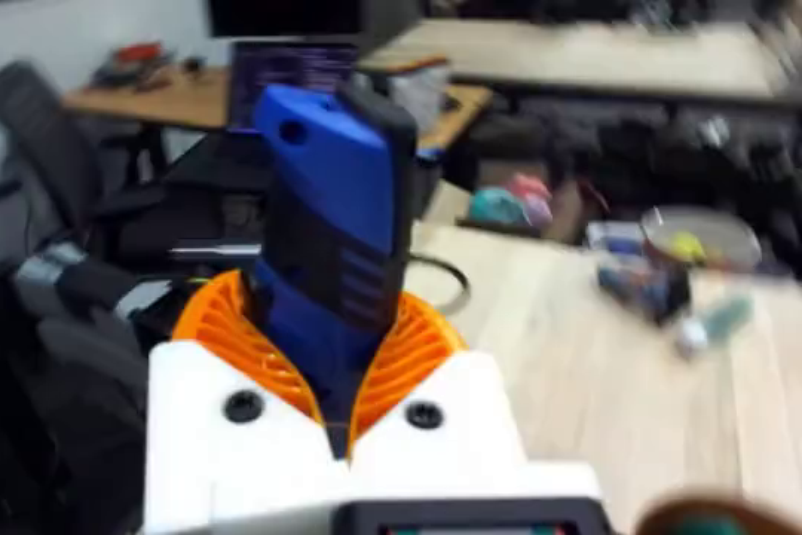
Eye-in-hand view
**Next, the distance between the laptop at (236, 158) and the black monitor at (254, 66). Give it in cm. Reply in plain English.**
The distance is about 22.4 cm.

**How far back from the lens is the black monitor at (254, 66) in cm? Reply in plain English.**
Somewhere near 124.2 cm.

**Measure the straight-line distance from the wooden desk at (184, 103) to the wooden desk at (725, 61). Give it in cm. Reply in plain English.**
It's about 197.9 cm.

